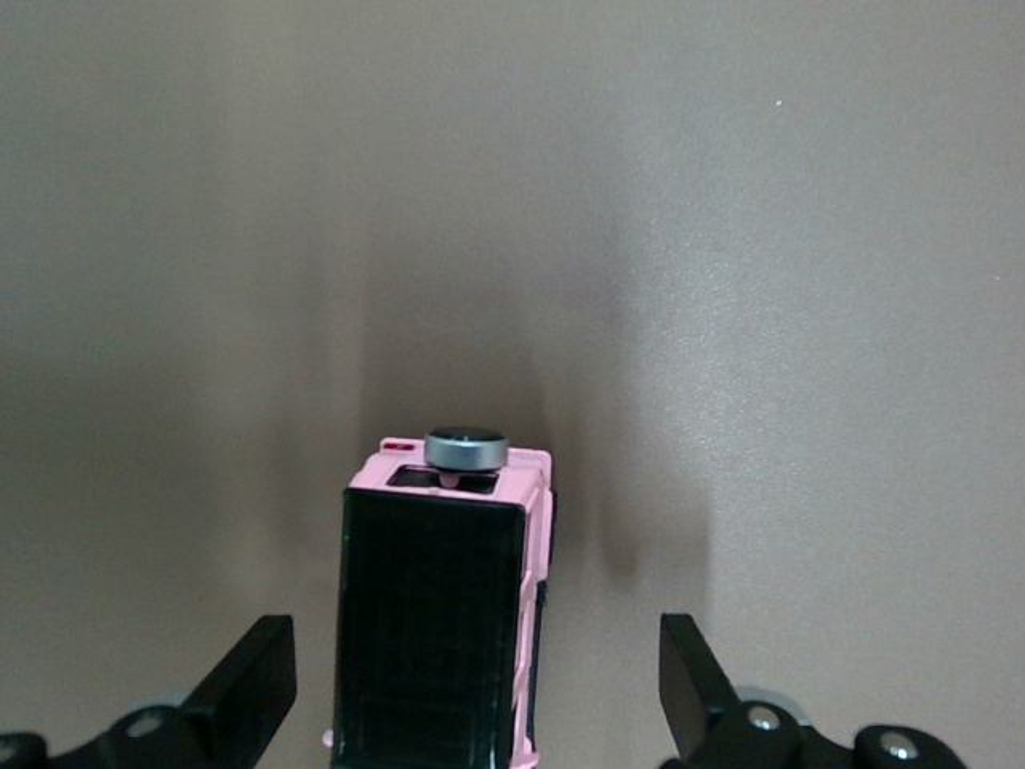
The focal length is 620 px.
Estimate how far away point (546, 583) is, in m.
0.188
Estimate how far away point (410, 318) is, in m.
0.188
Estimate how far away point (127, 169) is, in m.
0.193
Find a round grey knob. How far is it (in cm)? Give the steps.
Location: (468, 449)
Opposite edges: (425, 448), (506, 448)
Apparent size = 506 - 425 = 81 px
Real size ≈ 2.0 cm
Depth = focal length * real size / apparent size = 620 * 2.0 / 81 = 15.3 cm
